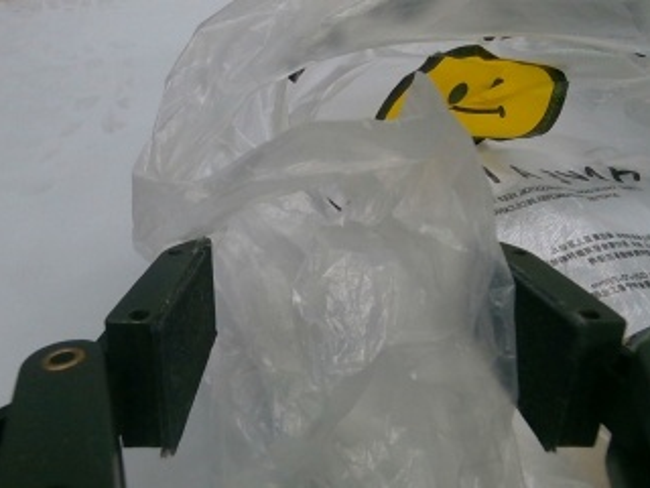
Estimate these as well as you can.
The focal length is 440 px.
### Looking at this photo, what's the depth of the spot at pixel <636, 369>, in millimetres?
66

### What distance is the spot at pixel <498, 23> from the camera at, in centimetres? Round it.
19

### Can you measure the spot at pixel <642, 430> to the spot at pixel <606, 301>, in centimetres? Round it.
15

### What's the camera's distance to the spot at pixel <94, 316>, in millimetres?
163

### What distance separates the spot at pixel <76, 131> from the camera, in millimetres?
231

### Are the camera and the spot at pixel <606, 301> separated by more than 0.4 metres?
no

